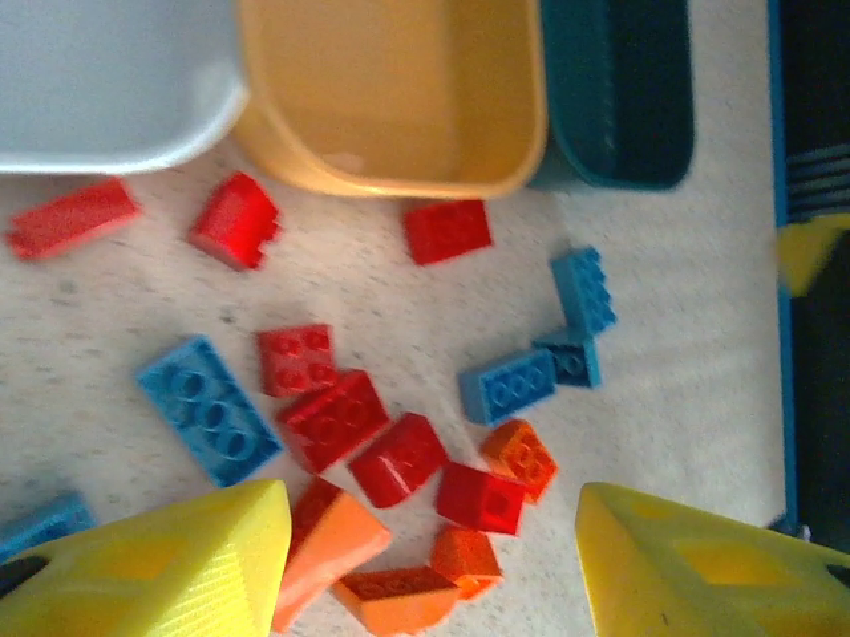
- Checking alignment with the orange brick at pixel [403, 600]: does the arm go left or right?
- left
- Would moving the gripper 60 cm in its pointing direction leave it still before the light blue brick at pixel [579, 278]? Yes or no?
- no
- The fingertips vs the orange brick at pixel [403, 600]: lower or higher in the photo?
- higher
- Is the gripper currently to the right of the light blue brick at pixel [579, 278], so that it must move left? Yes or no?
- no
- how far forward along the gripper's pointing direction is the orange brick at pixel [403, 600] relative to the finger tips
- 3.9 in
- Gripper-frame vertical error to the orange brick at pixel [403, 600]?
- down by 6.8 in
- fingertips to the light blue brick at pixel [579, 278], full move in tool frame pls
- right by 4.1 in / down by 2.7 in / forward by 10.8 in
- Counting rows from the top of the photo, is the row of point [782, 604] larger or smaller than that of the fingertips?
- larger
